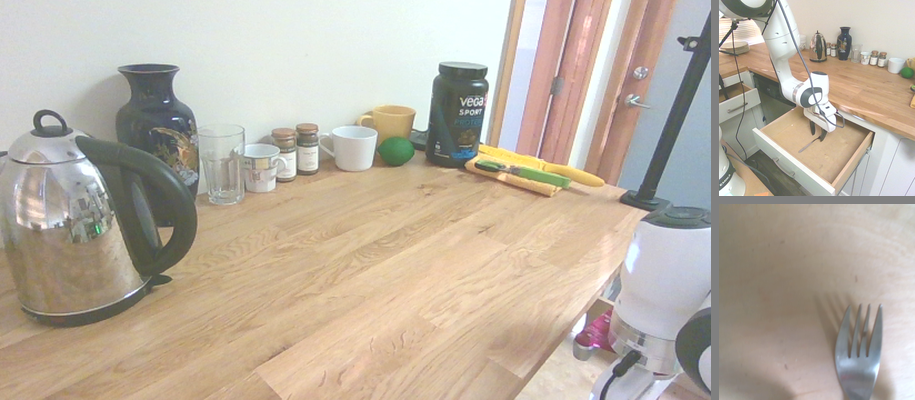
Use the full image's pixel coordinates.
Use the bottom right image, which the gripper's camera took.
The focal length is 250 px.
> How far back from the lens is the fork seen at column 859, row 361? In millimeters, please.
Around 153 mm.
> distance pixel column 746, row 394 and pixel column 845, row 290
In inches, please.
Around 3 in.
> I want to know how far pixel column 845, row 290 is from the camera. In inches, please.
Around 6 in.
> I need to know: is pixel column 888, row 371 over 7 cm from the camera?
Yes.
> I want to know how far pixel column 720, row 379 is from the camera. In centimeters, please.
Around 15 cm.
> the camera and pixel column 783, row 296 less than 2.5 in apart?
No.
